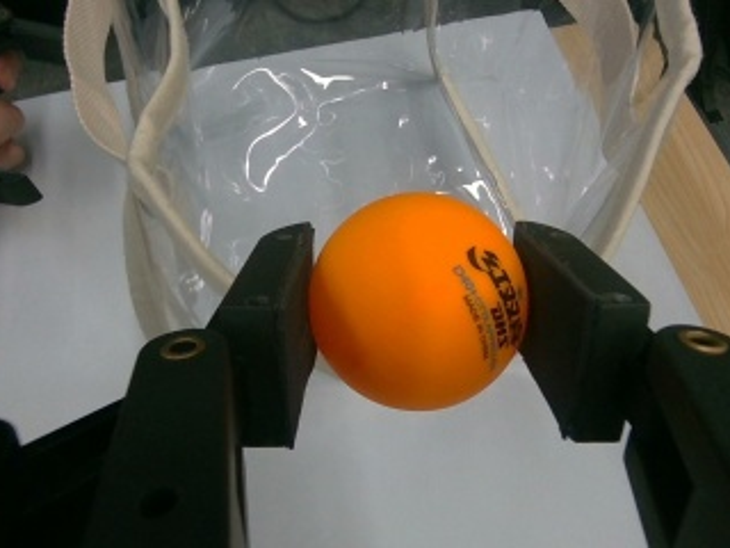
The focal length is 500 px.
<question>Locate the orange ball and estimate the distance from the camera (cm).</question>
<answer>[414, 300], 8.5 cm</answer>
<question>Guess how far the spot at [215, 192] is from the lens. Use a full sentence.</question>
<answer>The spot at [215, 192] has a depth from the camera of 36.7 cm.</answer>
